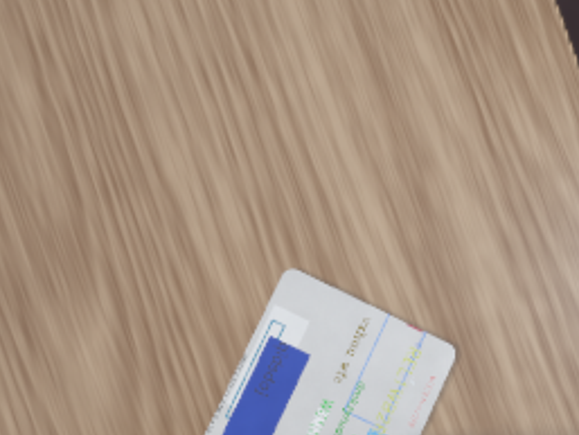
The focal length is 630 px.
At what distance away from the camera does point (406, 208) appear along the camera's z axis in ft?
0.588

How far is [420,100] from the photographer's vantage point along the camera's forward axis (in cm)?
18.5

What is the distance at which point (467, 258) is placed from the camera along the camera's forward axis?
17.7cm

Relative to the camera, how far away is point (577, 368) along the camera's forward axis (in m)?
0.173

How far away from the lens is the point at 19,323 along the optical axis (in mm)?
171

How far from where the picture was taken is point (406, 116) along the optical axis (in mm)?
184

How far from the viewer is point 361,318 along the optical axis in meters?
0.173
